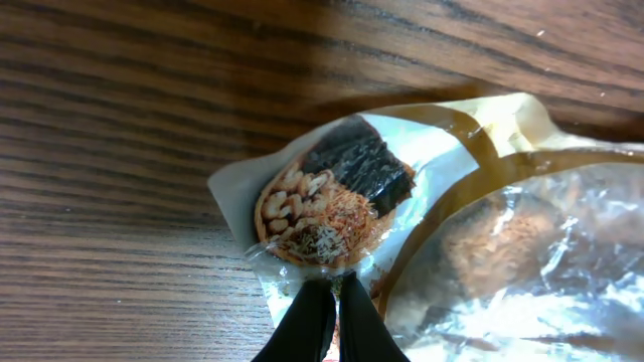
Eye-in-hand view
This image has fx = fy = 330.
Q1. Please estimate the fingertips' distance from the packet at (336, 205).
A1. ~1.4 in

